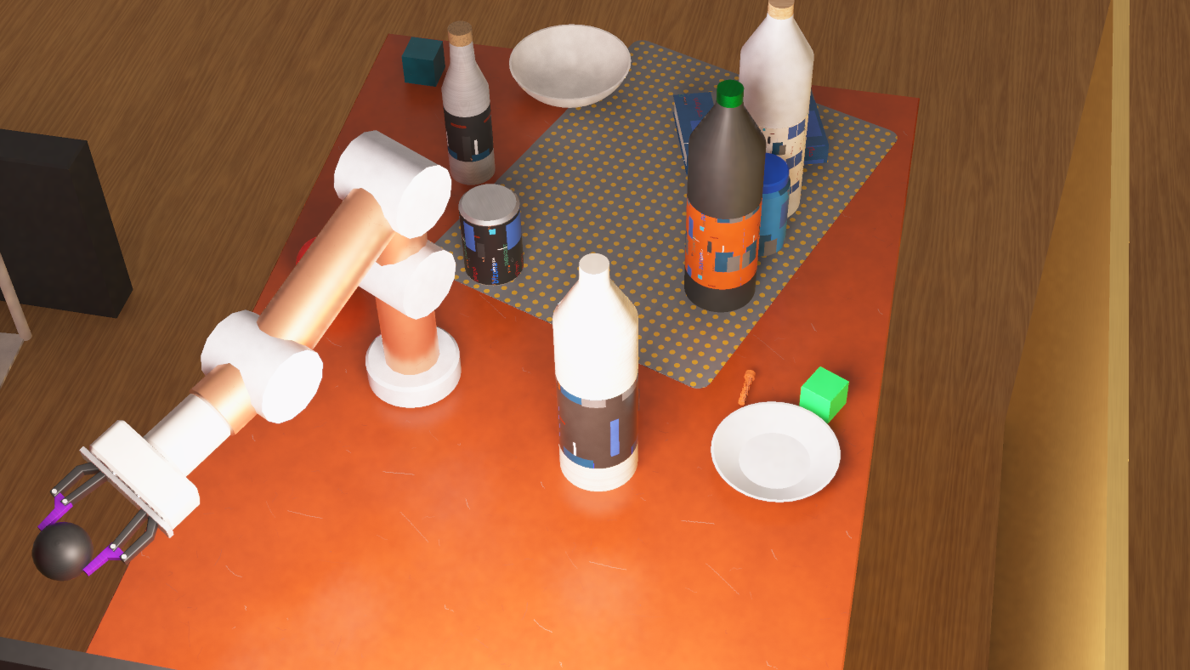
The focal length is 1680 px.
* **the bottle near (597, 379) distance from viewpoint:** 1.73 metres
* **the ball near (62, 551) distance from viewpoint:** 1.60 metres
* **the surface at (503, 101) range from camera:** 2.33 metres
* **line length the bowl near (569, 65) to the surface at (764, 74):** 0.46 metres
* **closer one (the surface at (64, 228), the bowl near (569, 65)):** the bowl near (569, 65)
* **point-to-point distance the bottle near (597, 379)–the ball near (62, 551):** 0.55 metres
